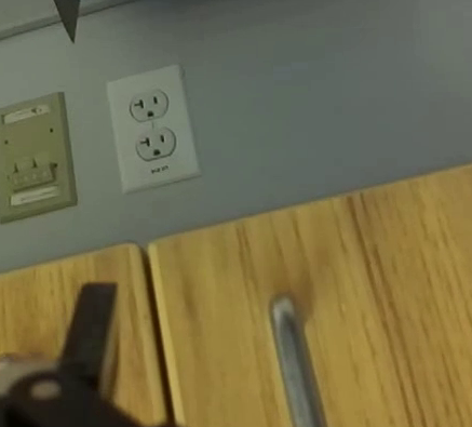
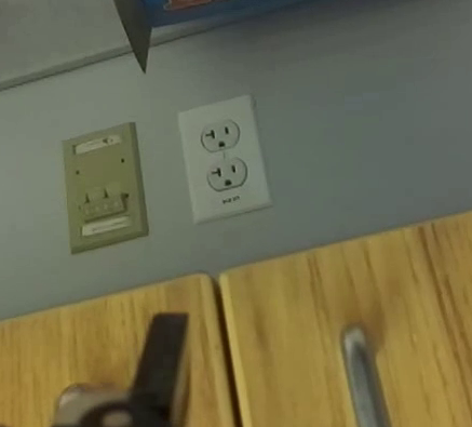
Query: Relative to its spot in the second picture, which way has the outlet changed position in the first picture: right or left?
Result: Left.
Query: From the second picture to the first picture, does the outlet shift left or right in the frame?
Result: Left.
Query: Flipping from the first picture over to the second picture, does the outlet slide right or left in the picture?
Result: Right.
